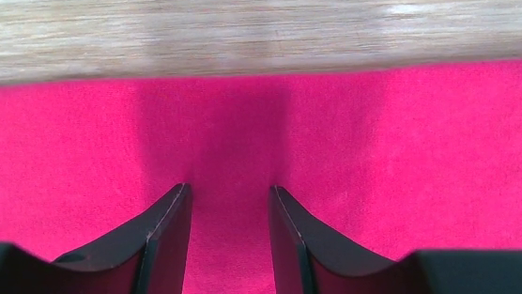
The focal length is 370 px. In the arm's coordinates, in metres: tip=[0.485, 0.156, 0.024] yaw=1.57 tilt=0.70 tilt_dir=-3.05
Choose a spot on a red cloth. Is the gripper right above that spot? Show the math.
Red cloth: at (411, 158)
Where the gripper would land: (228, 192)
Gap right in the picture ≈ 0.073 m
Gap up in the picture ≈ 0.016 m
Picture right, in the arm's axes = (cos(yaw), sin(yaw)) = (cos(1.57), sin(1.57)) = (0.001, 1.000)
Picture up, in the arm's axes = (-sin(yaw), cos(yaw)) = (-1.000, 0.001)
Move = gap right · picture right + gap up · picture up = 0.073 · (0.001, 1.000) + 0.016 · (-1.000, 0.001) = (-0.016, 0.073) m
New position = tip + move = (0.485, 0.156) + (-0.016, 0.073) = (0.469, 0.229) m
Distance to move = √((-0.016)² + 0.073²) = 0.075 m
Lined up (within 0.02 m)? 0.075 ≥ 0.02, so no
